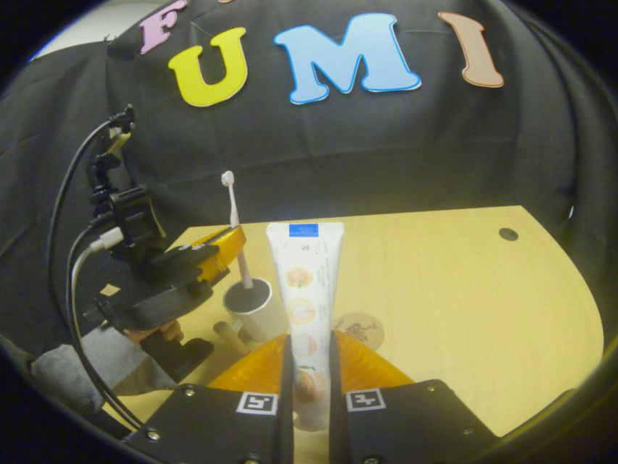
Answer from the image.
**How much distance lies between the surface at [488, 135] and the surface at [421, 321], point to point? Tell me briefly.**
Just about 56.8 centimeters.

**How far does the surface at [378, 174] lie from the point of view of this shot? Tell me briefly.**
Close to 61.6 centimeters.

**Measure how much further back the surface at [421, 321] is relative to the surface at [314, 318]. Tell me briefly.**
Close to 17.9 centimeters.

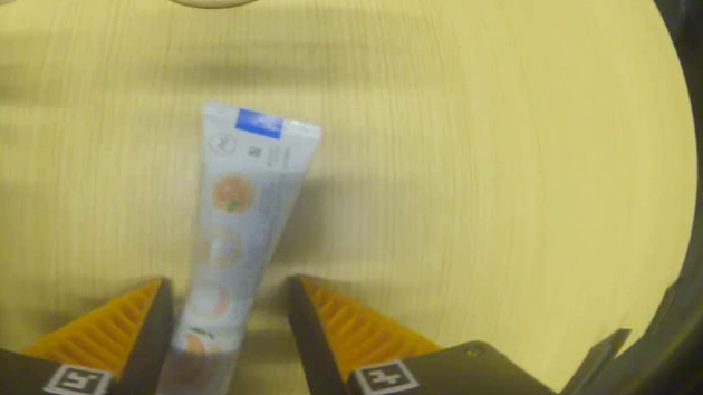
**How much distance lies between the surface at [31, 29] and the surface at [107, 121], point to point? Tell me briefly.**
Just about 8.3 centimeters.

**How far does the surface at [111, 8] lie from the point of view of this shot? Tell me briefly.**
Close to 12.4 centimeters.

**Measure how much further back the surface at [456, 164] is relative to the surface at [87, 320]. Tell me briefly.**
Close to 7.7 centimeters.

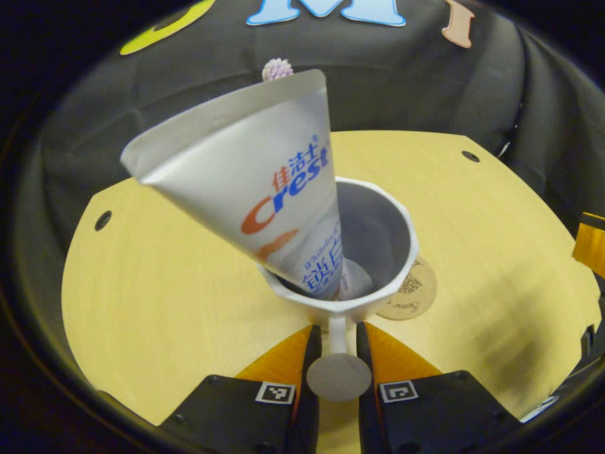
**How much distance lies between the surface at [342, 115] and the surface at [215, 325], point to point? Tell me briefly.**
Just about 57.0 centimeters.

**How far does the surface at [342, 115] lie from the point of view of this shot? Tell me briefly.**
Close to 48.7 centimeters.

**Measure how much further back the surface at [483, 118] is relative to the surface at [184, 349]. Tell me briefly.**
Close to 27.7 centimeters.

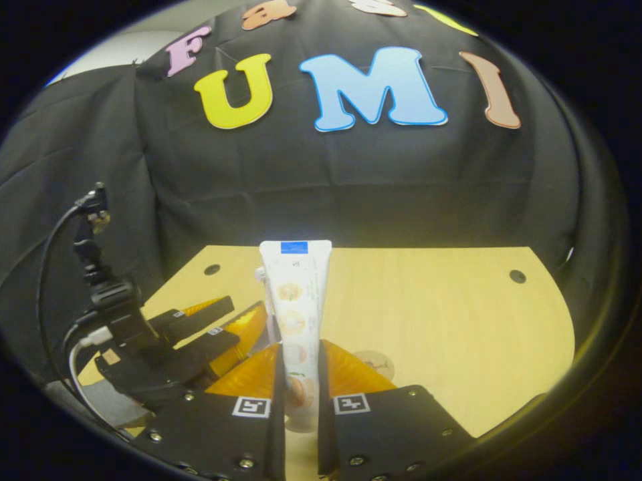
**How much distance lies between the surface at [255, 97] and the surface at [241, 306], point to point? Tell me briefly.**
Just about 71.8 centimeters.

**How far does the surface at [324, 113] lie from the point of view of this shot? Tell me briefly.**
Close to 51.9 centimeters.

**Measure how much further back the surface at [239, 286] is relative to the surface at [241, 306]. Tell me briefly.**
Close to 7.2 centimeters.

